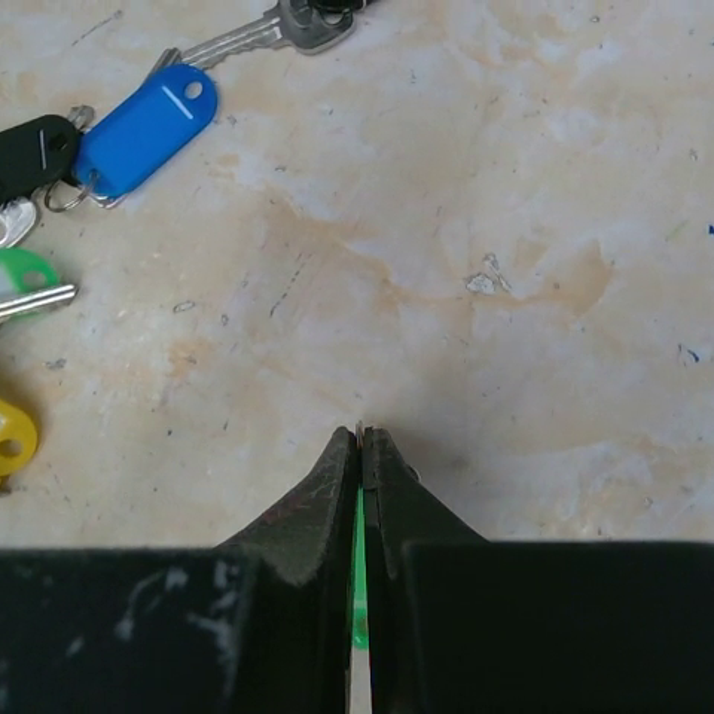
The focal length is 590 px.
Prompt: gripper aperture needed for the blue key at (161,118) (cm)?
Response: around 2.2 centimeters

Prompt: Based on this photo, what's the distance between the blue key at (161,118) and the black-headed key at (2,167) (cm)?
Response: around 5.0 centimeters

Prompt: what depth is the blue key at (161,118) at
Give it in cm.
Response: around 17.2 centimeters

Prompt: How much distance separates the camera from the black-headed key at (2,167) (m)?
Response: around 0.173 meters

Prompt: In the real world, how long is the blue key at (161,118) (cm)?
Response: around 4.9 centimeters

